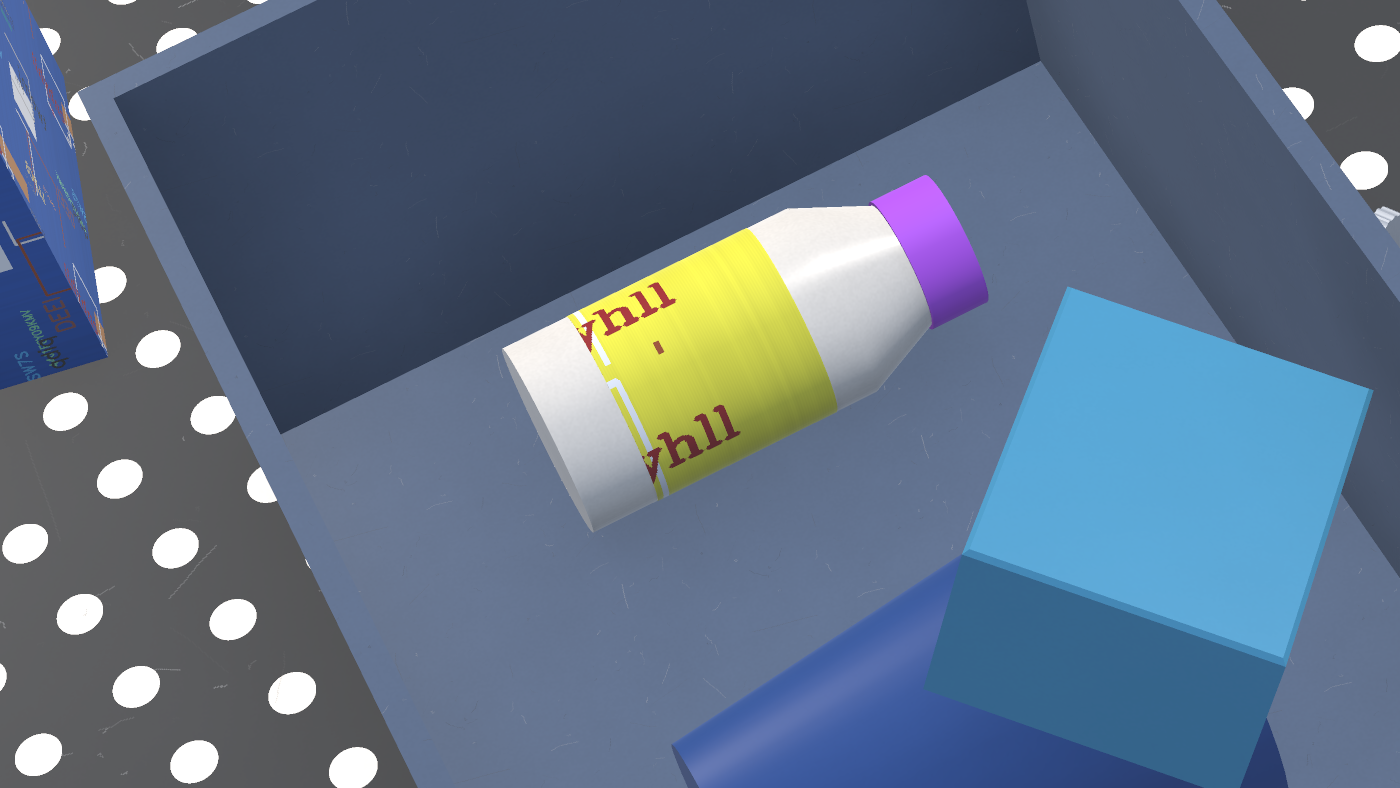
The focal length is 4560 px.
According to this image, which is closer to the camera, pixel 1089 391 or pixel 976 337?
pixel 1089 391

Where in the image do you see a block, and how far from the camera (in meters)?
[1148, 541], 0.788 meters

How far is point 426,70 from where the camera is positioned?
93.8cm

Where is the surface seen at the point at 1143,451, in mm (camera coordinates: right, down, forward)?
(78, 10, 802)

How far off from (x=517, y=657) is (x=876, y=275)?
0.11 metres

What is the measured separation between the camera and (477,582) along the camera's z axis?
3.164ft

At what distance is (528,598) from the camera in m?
0.96

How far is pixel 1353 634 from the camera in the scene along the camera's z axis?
2.989 feet

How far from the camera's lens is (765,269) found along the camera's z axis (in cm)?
94.2

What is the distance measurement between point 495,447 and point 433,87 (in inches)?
3.41

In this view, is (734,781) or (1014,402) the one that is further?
(1014,402)

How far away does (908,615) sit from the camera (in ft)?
2.81

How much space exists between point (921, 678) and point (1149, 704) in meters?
0.06

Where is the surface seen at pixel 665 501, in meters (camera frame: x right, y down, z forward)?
(-0.007, 0.023, 0.966)

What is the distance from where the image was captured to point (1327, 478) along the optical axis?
804 mm

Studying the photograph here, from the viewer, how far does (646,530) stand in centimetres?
96.3

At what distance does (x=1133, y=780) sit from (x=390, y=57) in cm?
21.9

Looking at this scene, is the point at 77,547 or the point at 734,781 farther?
the point at 77,547
